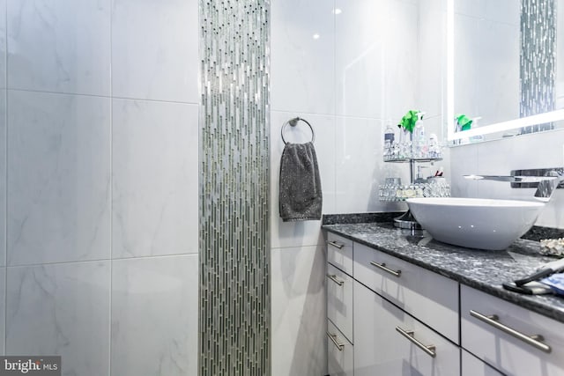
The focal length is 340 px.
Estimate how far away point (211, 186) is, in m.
1.524
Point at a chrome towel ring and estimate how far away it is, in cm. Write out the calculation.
Location: (294, 124)
Endpoints: (282, 127), (313, 129)
Apparent size = √((313 − 282)² + (129 − 127)²) = 31 px
True size ≈ 15.0 cm
Depth = focal length × true size / apparent size = 340 × 15.0 / 31 = 164.5 cm
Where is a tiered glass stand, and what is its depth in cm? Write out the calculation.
Location: (408, 215)
Endpoints: (405, 228), (414, 158)
Apparent size = √((414 − 405)² + (228 − 158)²) = 71 px
True size ≈ 32.8 cm
Depth = focal length × true size / apparent size = 340 × 32.8 / 71 = 157.1 cm
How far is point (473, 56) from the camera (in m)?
1.597
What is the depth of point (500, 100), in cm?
145.6
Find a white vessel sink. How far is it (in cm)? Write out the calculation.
Location: (475, 220)
Endpoints: (411, 213), (533, 224)
Apparent size = √((533 − 411)² + (224 − 213)²) = 122 px
True size ≈ 39.6 cm
Depth = focal length × true size / apparent size = 340 × 39.6 / 122 = 110.4 cm
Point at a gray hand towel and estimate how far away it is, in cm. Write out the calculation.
Location: (300, 183)
Endpoints: (298, 143), (300, 220)
Apparent size = √((300 − 298)² + (220 − 143)²) = 77 px
True size ≈ 35.7 cm
Depth = focal length × true size / apparent size = 340 × 35.7 / 77 = 157.6 cm
